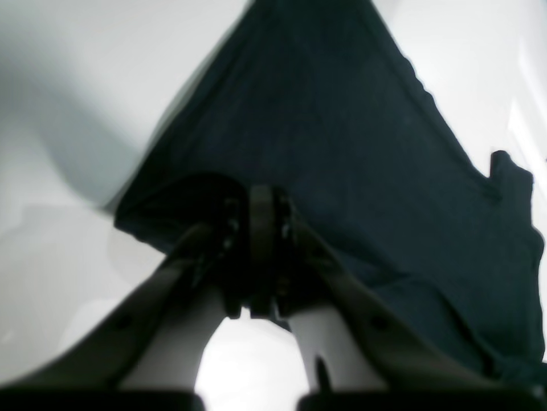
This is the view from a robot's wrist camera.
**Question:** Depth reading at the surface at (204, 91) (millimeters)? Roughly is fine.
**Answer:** 201 millimeters.

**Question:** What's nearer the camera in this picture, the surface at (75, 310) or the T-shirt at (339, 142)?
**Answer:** The surface at (75, 310).

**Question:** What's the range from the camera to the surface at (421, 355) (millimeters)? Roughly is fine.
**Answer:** 56 millimeters.

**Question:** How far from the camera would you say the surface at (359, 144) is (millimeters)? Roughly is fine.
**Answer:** 297 millimeters.

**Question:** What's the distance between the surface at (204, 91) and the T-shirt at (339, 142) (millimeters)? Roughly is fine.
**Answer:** 131 millimeters.

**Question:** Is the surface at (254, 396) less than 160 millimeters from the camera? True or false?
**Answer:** False.

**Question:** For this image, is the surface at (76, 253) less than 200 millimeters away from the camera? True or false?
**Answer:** True.

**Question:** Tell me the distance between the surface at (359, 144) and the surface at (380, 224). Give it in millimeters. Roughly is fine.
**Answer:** 80 millimeters.

